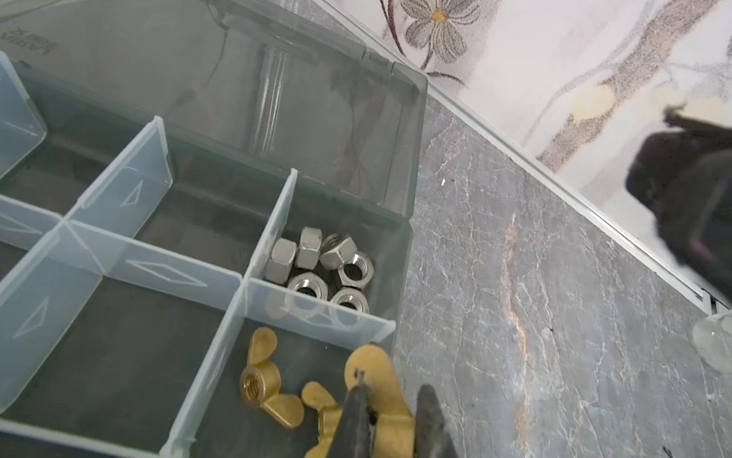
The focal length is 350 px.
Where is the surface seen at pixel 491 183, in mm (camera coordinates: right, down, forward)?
(122, -42, 322)

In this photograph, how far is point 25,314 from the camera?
146mm

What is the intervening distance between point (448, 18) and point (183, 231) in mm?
367

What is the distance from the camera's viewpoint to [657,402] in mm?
259

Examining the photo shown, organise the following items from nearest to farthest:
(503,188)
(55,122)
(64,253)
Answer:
1. (64,253)
2. (55,122)
3. (503,188)

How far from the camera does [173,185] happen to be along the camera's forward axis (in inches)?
8.79

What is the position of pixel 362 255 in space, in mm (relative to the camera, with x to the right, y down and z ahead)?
(-1, 15, 226)

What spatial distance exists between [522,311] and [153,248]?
24.4 centimetres

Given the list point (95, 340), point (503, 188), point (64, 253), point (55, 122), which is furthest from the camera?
point (503, 188)

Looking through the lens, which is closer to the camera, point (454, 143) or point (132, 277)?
point (132, 277)

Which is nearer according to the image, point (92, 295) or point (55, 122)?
point (92, 295)

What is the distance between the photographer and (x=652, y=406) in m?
0.26

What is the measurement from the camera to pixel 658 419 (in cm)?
25.3

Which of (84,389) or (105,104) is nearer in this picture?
(84,389)

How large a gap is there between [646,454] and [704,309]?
190 mm

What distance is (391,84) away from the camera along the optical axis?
1.132 feet

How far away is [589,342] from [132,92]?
1.262 ft

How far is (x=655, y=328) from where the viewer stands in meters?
0.30

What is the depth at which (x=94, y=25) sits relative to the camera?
267mm

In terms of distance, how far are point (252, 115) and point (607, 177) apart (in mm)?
408

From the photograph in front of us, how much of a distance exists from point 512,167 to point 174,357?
316 mm

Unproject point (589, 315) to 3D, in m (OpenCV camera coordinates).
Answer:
(0.189, 0.068, 0.281)

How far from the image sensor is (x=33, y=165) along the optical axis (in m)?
0.21
